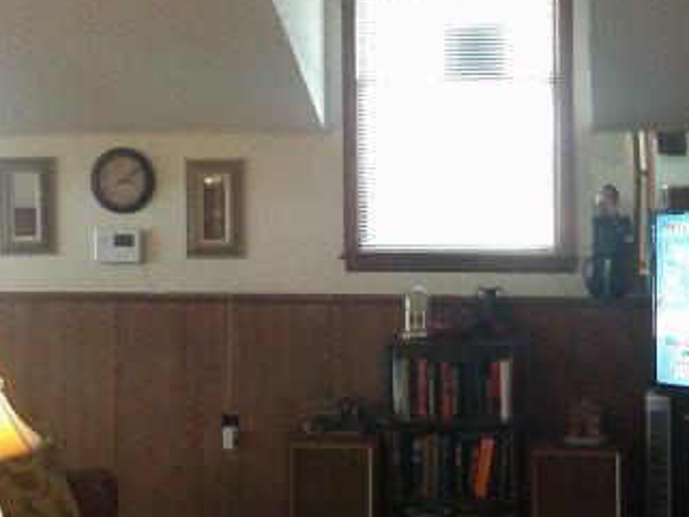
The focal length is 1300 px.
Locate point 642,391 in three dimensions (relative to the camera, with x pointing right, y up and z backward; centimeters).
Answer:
(125, -56, -547)

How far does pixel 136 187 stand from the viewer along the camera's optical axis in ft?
19.2

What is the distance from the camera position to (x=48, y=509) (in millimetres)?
4622

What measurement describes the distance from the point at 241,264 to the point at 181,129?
0.66 m

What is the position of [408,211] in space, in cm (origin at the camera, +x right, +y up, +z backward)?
(28, 21, -572)

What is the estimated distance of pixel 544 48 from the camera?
5.54 meters

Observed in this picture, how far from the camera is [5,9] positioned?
4.96 metres

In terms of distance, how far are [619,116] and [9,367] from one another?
293 centimetres

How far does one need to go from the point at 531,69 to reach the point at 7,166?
95.1 inches

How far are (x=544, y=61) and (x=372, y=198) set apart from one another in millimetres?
959

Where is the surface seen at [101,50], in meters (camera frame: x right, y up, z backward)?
(-0.98, 0.84, -5.19)

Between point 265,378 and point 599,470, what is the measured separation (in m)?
1.51

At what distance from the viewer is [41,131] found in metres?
5.86

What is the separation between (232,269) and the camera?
583 cm

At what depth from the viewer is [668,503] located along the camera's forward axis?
523 centimetres

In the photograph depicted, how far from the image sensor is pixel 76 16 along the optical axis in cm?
497

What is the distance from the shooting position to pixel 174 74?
5307 mm

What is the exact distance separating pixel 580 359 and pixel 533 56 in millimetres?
1309
